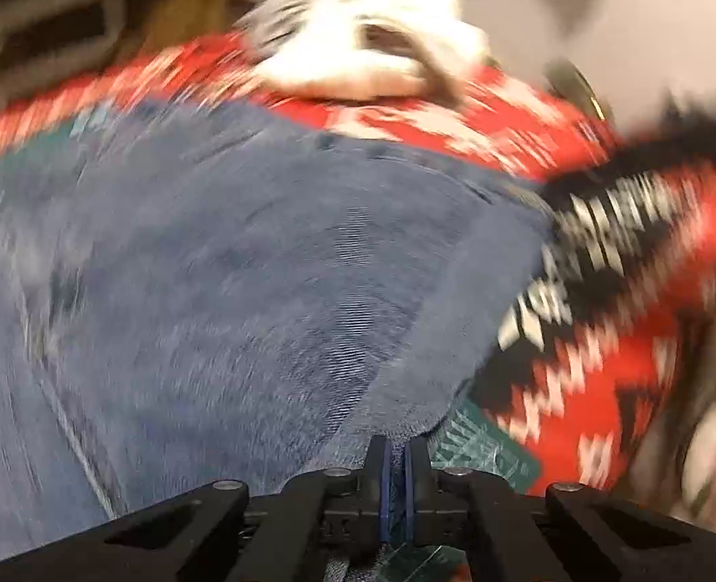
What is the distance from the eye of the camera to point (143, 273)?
0.231m

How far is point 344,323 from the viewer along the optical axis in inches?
8.79

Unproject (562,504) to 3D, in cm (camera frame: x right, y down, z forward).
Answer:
(3.7, 3.9, 8.1)

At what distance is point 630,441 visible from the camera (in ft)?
0.653

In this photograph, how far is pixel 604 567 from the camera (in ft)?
0.203

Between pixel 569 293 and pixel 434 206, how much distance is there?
91mm

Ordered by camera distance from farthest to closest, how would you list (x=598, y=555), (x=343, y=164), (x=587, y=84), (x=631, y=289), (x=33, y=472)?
(x=587, y=84)
(x=343, y=164)
(x=631, y=289)
(x=33, y=472)
(x=598, y=555)

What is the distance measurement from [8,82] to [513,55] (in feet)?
5.288

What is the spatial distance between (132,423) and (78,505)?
3.9 centimetres

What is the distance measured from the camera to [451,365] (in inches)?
8.27

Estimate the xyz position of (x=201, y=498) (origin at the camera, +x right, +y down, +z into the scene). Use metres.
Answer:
(-0.031, 0.039, 0.088)

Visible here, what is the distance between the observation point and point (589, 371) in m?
0.223

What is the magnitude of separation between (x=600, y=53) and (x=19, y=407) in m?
1.570

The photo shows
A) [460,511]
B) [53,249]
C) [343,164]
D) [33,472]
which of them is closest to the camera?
[460,511]

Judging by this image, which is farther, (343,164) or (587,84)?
(587,84)

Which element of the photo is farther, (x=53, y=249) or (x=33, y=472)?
(x=53, y=249)

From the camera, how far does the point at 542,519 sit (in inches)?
3.31

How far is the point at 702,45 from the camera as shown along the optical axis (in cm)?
99.6

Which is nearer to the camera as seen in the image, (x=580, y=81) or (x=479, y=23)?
(x=580, y=81)

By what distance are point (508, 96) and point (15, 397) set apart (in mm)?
456

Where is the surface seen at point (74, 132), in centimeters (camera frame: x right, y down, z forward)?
(-24.0, -13.6, 36.0)

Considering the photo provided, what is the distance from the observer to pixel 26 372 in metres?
0.187
